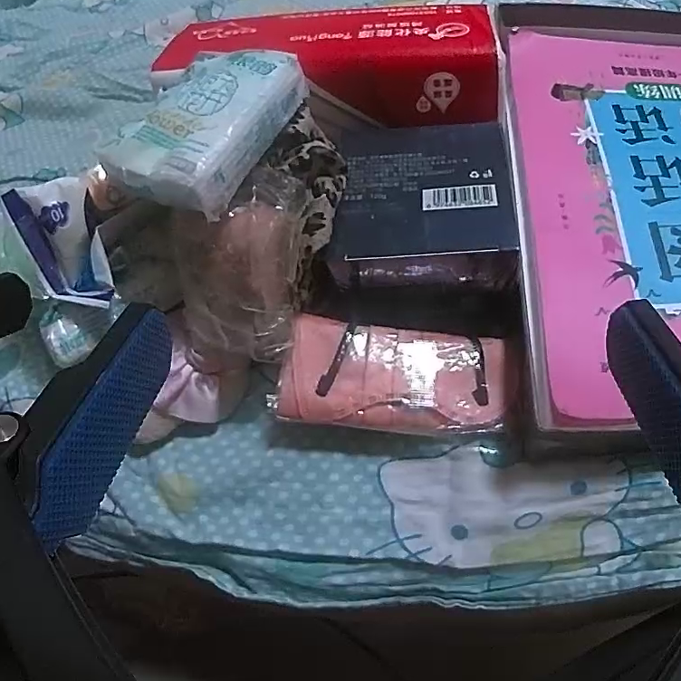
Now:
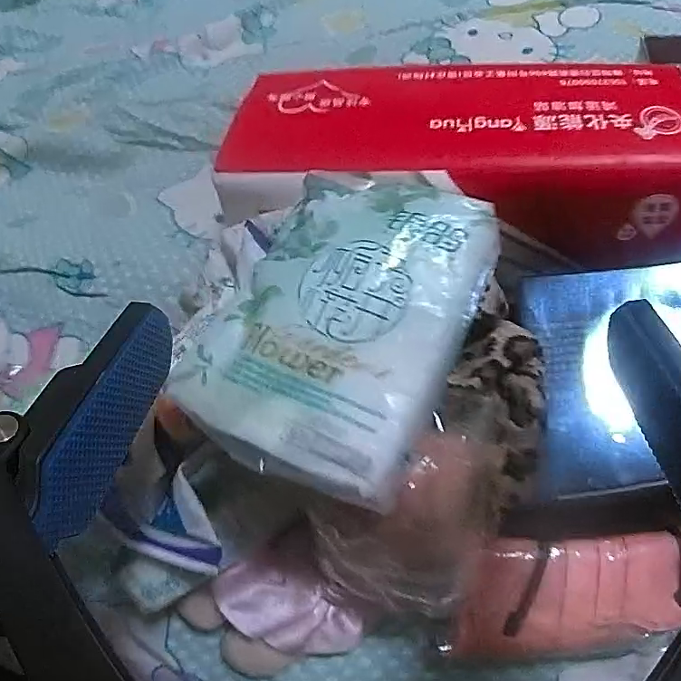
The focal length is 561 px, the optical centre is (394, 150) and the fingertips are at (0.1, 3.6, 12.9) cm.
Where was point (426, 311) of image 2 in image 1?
[243, 99]
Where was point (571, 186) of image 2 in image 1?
[374, 67]
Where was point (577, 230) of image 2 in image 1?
[385, 103]
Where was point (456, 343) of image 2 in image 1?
[266, 128]
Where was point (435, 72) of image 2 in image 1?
[304, 14]
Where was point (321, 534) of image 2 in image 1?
[183, 277]
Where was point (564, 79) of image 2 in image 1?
[391, 12]
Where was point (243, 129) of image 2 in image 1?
[172, 48]
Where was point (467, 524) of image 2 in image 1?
[276, 262]
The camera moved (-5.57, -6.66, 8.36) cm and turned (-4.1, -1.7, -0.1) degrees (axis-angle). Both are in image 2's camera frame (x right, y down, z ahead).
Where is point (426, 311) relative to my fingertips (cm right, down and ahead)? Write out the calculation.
Match in image 1: (243, 99)
Lens distortion: small
Corrected for the turn = (243, 99) rotated by (4.1, 1.7, 0.1) degrees = (260, 58)
Parallax in y = 58 − 311 = -253 px
Pixels from centre = 58 − 150 = -92 px
Depth = (focal length × move down − pixels from centre × move ahead) ÷ parallax = (561 × (-6.66) − (-92) × 8.36) ÷ (-253) = (-3736.26 − (-769.12)) ÷ (-253) = -2967.14 ÷ (-253) = 11.7 cm
Right of the camera = (x − centre x) × depth ÷ focal length = (426 − 394) × 11.7 ÷ 561 = 0.7 cm
Down from the camera = (y − centre y) × depth ÷ focal length = (311 − 150) × 11.7 ÷ 561 = 3.4 cm
Offset = (right, down, depth) − fingertips = (0.7, 3.4, 11.7) − (0.1, 3.6, 12.9) = (0.6, -0.2, -1.2) cm
Would closing now pinch that exact spot? yes
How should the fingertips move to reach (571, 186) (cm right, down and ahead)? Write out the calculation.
Match in image 1: (374, 67)
Lens distortion: small
Corrected for the turn = (374, 67) rotated by (4.1, 1.7, 0.1) degrees = (391, 26)
Parallax in x = 391 − 571 = -180 px
Pixels from centre = 391 − 394 = -3 px
Depth = (focal length × move right − pixels from centre × move ahead) ÷ parallax = (561 × (-5.57) − (-3) × 8.36) ÷ (-180) = (-3124.77 − (-25.08)) ÷ (-180) = -3099.69 ÷ (-180) = 17.2 cm
Right of the camera ≈ 5.6 cm
Down from the camera ≈ 1.1 cm
Offset = (right, down, depth) − fingertips = (5.6, 1.1, 17.2) − (0.1, 3.6, 12.9) = (5.5, -2.5, 4.3) cm
Would closing now pinch that exact spot? no
